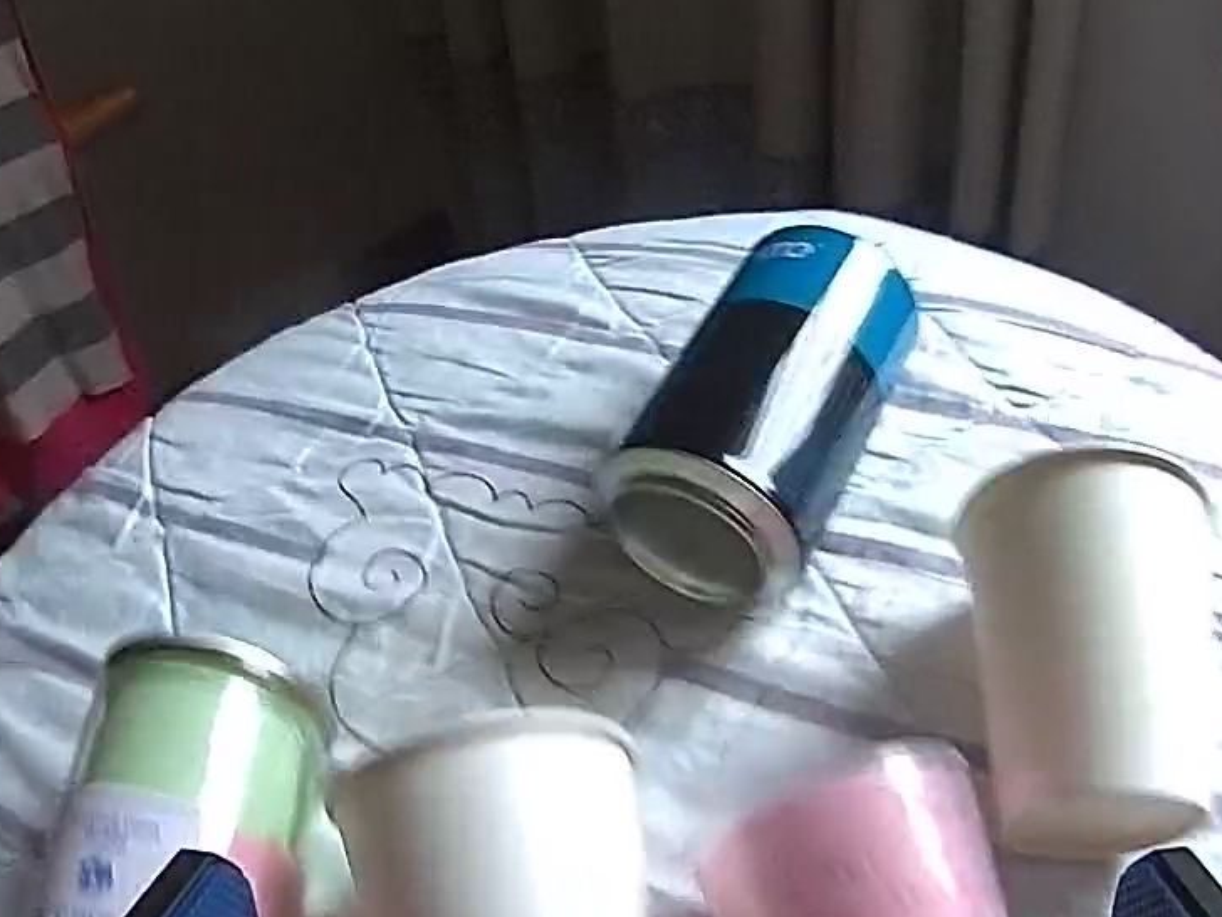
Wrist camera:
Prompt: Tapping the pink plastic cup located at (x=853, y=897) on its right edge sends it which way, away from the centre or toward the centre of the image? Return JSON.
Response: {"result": "toward the centre"}

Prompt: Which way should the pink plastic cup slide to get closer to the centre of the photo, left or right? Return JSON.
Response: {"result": "left"}

